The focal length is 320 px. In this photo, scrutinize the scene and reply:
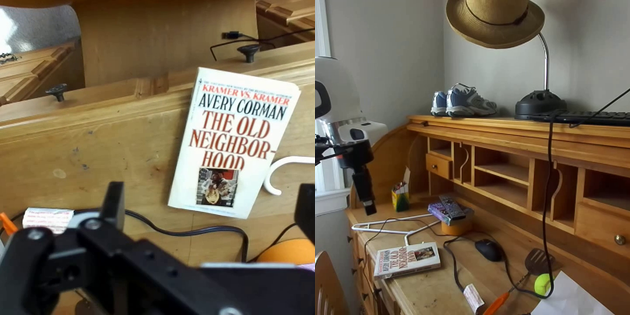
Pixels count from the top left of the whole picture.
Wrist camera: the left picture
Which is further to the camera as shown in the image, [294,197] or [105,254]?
[294,197]

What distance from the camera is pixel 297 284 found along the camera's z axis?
0.089 meters

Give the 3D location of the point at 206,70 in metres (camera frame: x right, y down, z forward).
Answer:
(0.049, -0.088, 0.329)

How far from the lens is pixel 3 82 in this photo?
0.678 meters

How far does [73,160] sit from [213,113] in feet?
0.597

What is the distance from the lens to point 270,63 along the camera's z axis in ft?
1.325

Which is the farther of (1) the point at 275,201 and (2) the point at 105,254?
(1) the point at 275,201

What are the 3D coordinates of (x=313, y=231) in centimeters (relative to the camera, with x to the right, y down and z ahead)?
(6.9, 3.3, 14.4)

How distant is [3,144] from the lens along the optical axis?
390 mm

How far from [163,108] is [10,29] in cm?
90.1

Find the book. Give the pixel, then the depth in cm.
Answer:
(232, 140), 36.3 cm

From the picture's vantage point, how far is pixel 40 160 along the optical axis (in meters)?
0.401

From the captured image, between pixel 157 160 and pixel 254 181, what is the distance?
119mm

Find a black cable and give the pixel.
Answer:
(180,234)

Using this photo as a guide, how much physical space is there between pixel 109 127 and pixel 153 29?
1.175 ft

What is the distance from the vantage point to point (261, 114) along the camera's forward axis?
346mm

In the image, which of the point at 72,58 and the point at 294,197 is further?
the point at 72,58

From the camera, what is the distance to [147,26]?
0.649 meters

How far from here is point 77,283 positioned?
0.114 meters
